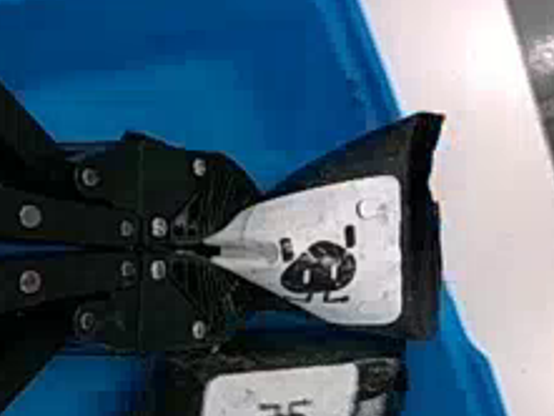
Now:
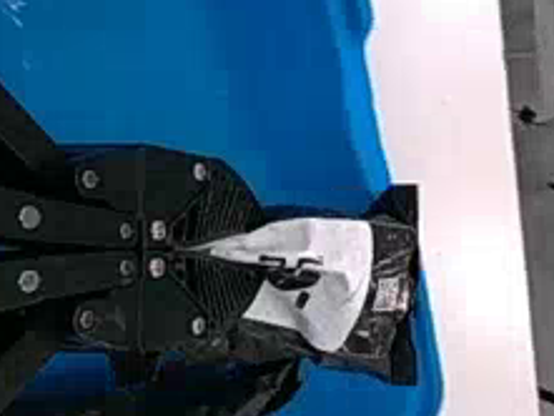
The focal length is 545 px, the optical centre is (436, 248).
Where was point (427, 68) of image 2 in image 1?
[486, 202]
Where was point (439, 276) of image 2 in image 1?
[527, 400]
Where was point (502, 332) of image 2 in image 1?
out of view
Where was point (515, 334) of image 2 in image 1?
out of view
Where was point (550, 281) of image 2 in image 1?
out of view
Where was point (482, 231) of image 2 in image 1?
out of view
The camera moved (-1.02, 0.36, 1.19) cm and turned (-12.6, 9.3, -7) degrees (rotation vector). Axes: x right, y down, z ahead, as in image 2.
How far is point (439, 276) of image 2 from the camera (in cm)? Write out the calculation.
Match in image 1: (527, 400)
Lens distortion: small
Without the rotation = (527, 400) rotated by (12.6, -9.3, 7) degrees = (425, 280)
Parallax in x = 425 - 439 = -14 px
Pixels from centre = 425 - 436 = -11 px
Depth = (focal length * move right - pixels from centre * move ahead) / parallax = (545 * (-1.02) - (-11) * 1.19) / (-14) = (-555.9 - (-13.09)) / (-14) = -542.81 / (-14) = 38.8 cm
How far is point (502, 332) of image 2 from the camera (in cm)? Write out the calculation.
Match in image 1: out of view, so can't triangulate
Depth by eye ≈ 47.4 cm
